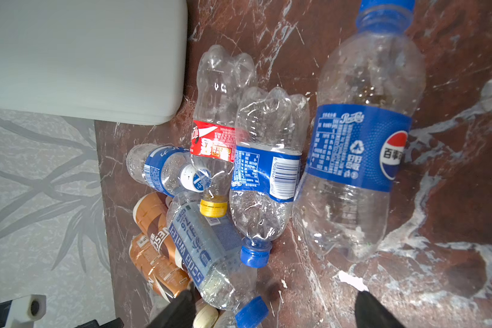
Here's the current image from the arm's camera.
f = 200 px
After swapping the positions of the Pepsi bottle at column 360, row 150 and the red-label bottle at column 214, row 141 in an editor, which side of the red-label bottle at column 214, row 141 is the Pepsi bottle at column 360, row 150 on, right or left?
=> left
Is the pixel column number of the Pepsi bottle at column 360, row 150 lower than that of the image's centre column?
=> no
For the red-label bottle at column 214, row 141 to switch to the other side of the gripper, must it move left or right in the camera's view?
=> right
